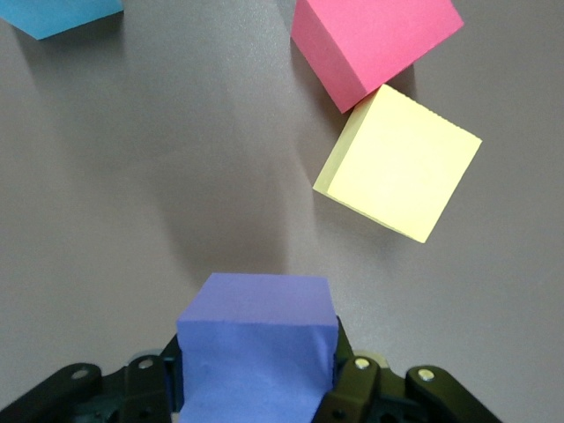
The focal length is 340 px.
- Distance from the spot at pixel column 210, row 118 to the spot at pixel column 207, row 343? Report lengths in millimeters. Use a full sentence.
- Going straight from the spot at pixel column 207, row 343 to the spot at pixel column 210, row 118 covers 152 millimeters.
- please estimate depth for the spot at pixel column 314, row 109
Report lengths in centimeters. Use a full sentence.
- The spot at pixel column 314, row 109 appears at a camera distance of 22.9 centimeters.
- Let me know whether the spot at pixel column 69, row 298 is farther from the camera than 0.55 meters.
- No.
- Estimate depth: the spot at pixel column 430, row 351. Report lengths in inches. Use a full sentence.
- Along the camera's viewing axis, the spot at pixel column 430, row 351 is 10.0 inches out.
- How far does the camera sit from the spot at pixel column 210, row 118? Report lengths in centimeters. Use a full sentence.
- In this image, the depth of the spot at pixel column 210, row 118 is roughly 22.6 centimeters.
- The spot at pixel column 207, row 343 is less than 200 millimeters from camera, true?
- Yes.
